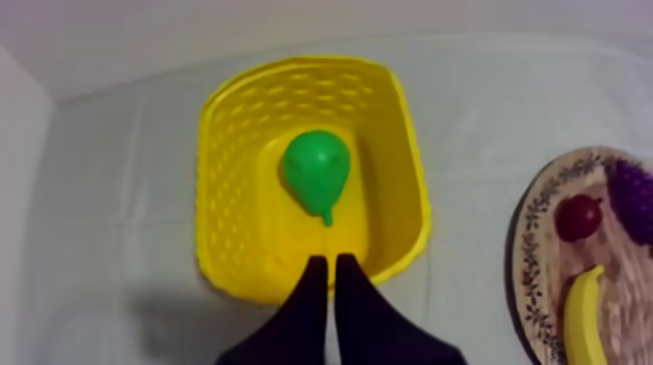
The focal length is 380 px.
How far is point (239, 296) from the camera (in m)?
0.276
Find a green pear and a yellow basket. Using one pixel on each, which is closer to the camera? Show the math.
Green pear: pixel (317, 169), depth ≈ 37.2 cm
Yellow basket: pixel (412, 165), depth ≈ 30.7 cm
Compare the depths: 30.7 < 37.2
Closer: yellow basket
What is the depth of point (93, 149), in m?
0.481
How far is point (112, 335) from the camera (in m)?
0.371
